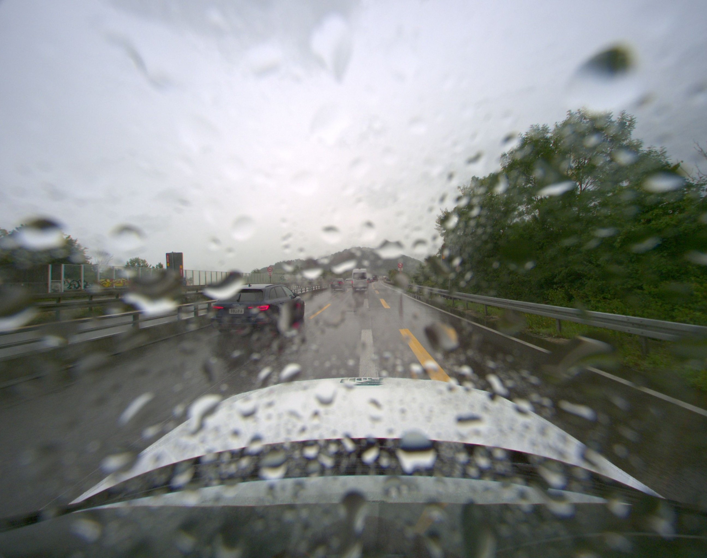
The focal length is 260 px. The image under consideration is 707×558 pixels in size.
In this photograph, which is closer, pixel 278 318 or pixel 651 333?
pixel 651 333

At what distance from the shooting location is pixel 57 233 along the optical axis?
32.8 m

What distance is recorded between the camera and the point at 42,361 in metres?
4.50

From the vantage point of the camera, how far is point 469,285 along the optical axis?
830 inches

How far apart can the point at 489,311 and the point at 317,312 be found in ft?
24.1

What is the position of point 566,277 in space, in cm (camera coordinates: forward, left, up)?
(1231, -970, 1)

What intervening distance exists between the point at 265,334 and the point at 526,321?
7591 mm

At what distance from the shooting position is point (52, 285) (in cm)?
2921

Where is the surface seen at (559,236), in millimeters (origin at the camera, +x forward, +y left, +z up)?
(14409, -10957, 2175)

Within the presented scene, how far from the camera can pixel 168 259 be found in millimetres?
19838

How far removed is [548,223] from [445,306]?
7.34m

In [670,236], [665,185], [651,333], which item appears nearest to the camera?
[651,333]

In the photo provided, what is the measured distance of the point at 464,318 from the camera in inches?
393

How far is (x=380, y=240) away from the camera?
1499 inches

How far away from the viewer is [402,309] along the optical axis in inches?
1497

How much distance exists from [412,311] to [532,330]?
30.4 metres

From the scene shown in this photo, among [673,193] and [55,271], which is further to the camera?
[55,271]

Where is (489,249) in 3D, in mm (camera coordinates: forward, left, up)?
(17757, -8781, 1853)

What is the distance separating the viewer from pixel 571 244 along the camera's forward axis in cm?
1093

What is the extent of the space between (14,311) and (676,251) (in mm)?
22311

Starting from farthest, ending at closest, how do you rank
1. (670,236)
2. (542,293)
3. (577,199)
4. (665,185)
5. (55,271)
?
(55,271), (542,293), (577,199), (665,185), (670,236)

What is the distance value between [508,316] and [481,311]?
1.67 meters
